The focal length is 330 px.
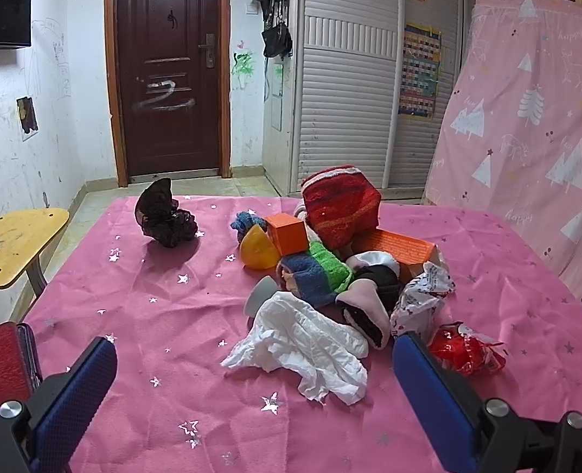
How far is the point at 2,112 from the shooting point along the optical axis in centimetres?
95.5

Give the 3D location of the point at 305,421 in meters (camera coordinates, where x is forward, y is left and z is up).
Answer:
(0.172, -0.011, -0.107)

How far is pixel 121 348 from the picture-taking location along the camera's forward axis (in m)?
0.203

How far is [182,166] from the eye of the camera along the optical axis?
2.493m

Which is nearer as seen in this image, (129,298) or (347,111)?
(129,298)

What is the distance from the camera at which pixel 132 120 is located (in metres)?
2.184

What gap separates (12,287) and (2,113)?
0.761m

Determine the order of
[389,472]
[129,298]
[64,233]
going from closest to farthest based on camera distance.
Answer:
[389,472]
[129,298]
[64,233]

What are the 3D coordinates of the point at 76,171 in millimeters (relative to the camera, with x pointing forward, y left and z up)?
(2054, 1560, 497)

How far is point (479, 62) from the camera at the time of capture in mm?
1393

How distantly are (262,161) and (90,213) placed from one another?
4.534 ft

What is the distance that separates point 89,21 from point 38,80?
2.460 ft

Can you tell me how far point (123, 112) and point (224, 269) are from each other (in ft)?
7.783

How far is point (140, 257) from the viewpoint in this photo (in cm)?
30.2

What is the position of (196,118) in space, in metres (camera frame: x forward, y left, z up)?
(2.343, 0.701, 0.899)

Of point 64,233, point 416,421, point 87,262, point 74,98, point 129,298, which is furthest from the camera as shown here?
point 74,98

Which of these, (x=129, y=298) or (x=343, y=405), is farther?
(x=129, y=298)

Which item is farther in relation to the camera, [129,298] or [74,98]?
[74,98]

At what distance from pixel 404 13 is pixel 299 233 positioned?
90.67 inches

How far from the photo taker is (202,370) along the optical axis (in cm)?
19.9

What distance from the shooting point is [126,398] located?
0.169m

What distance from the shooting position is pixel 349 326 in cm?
22.0

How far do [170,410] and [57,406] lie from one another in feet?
0.402
